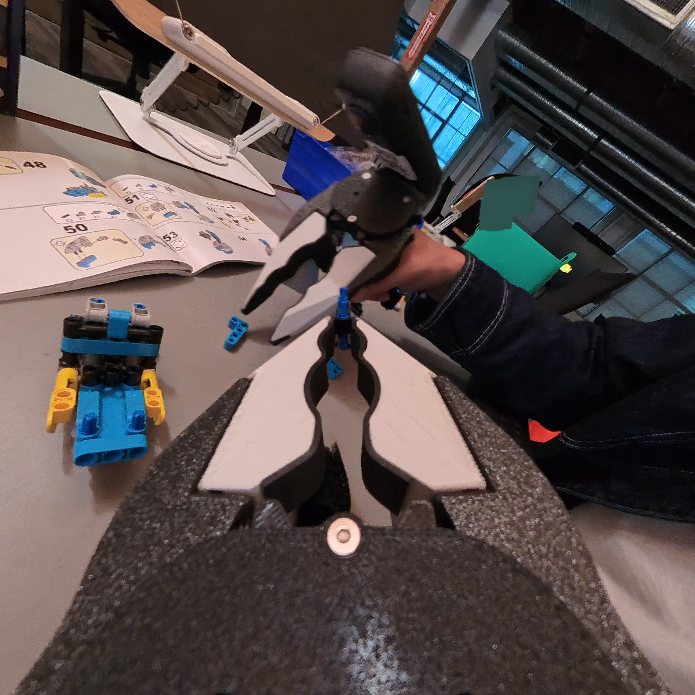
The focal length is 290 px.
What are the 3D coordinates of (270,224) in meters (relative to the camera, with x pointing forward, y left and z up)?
(0.438, 0.115, 0.185)

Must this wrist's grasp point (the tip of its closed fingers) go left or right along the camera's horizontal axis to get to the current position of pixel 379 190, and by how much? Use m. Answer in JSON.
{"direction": "right", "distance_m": 0.025}

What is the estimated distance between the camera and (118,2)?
0.267m

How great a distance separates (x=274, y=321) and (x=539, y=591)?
0.870ft

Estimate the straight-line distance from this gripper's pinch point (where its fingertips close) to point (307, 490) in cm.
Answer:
9.5

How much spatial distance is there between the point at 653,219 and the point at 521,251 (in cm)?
558.3

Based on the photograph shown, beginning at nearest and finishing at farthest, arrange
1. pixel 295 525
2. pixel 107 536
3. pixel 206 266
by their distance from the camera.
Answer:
pixel 107 536, pixel 295 525, pixel 206 266

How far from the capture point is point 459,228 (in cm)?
259.2

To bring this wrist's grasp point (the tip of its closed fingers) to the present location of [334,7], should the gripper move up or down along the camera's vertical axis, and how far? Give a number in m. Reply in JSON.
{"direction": "up", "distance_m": 0.459}

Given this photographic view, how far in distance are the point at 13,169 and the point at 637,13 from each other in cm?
404.1

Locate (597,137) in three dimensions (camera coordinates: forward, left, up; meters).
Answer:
(4.445, -3.816, 3.198)

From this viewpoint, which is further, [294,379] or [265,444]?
[294,379]

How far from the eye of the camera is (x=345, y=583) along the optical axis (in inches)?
1.81

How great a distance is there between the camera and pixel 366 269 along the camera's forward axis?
21.6 centimetres

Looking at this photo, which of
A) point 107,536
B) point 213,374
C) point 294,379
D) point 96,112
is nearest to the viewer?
point 107,536

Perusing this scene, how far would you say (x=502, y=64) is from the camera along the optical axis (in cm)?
492.8

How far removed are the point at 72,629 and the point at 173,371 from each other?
16.2 cm

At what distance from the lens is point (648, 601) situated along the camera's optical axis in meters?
0.228

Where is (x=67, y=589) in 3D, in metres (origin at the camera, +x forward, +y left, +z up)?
(0.106, 0.102, -0.088)

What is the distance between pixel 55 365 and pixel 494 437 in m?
0.206

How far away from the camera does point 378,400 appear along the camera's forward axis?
0.089m

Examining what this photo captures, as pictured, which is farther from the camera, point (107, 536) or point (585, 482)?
point (585, 482)

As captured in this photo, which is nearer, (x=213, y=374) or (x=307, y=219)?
(x=213, y=374)

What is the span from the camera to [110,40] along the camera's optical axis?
1610mm

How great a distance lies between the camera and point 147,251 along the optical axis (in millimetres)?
219

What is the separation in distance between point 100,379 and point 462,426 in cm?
16.2

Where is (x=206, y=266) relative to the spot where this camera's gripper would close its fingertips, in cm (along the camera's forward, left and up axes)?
(11.2, 12.8, 5.9)
